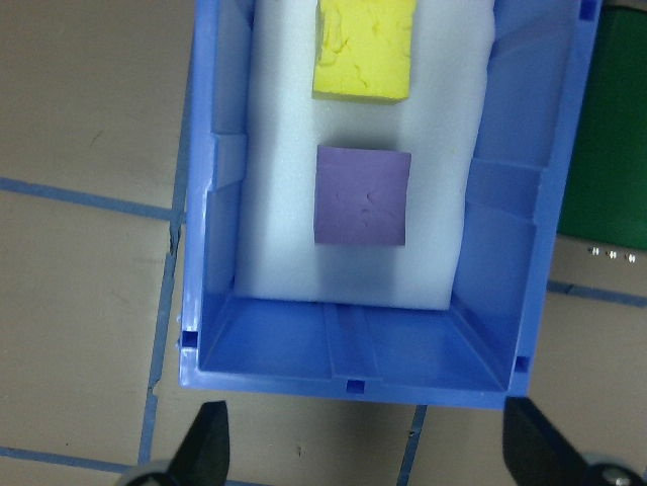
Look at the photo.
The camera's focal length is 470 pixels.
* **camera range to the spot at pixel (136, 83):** 34 cm
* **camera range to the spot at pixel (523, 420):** 13 cm
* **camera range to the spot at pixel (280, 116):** 32 cm
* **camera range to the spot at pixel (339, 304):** 37 cm
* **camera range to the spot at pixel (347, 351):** 30 cm
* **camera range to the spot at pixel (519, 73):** 29 cm
